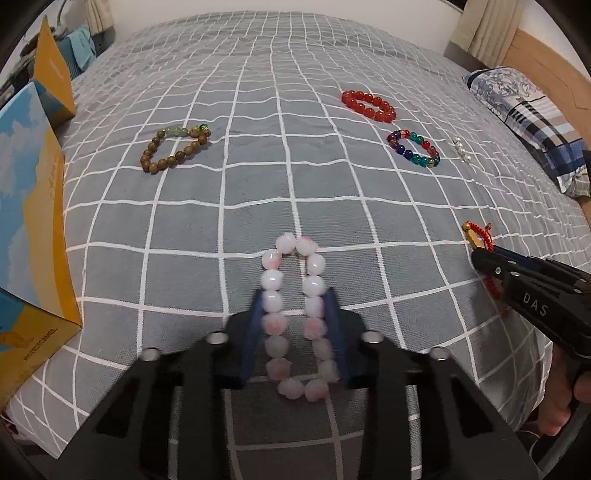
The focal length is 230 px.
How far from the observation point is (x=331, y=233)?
14.0 cm

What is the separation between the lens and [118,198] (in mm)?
129

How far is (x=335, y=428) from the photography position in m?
0.082

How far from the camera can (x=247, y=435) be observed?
76 mm

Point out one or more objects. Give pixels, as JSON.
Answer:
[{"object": "yellow-and-blue box", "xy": [33, 259]}]

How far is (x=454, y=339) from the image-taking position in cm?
10.7

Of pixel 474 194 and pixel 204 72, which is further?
pixel 204 72

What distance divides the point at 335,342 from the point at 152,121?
0.256 metres

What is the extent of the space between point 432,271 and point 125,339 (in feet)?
0.639

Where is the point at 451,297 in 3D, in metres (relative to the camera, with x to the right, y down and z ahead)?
(0.106, 0.037, 0.124)

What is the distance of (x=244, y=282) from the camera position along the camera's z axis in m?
0.121

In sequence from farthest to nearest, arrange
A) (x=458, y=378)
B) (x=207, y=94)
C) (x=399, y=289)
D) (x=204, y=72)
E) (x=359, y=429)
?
(x=204, y=72) → (x=207, y=94) → (x=399, y=289) → (x=359, y=429) → (x=458, y=378)

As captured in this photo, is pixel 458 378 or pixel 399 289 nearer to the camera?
pixel 458 378

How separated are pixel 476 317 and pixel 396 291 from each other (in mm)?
72

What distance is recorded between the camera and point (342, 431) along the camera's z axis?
0.081 metres

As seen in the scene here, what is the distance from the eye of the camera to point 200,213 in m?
0.138

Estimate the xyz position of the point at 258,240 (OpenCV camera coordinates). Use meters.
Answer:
(-0.021, -0.001, 0.134)

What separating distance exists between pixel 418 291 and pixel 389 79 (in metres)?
0.489
